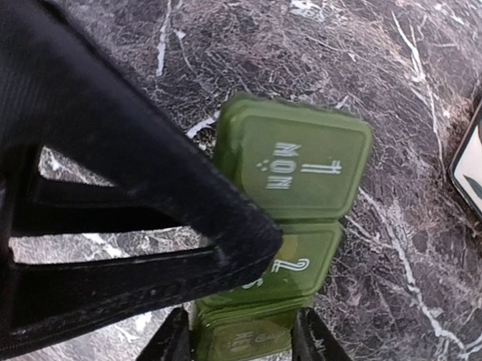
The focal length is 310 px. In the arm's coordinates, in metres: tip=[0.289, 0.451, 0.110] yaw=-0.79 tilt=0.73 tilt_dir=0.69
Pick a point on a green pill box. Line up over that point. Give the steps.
Green pill box: at (296, 157)
Going straight down, the gripper lands at: (243, 322)
Offset right in the image ≈ 0.010 m
Offset up in the image ≈ 0.045 m
Image right, in the arm's axes = (cos(yaw), sin(yaw)) = (cos(-0.79), sin(-0.79)) = (0.704, -0.710)
Image up, in the arm's axes = (-sin(yaw), cos(yaw)) = (0.710, 0.704)
Move = offset right × image right + offset up × image up = 0.010 × (0.704, -0.710) + 0.045 × (0.710, 0.704) = (0.039, 0.025) m
Goal = tip + move = (0.289, 0.451) + (0.039, 0.025) = (0.328, 0.476) m
Distance to move = √(0.039² + 0.025²) = 0.046 m
Lined up already (within 0.02 m)? 0.046 ≥ 0.02, so no
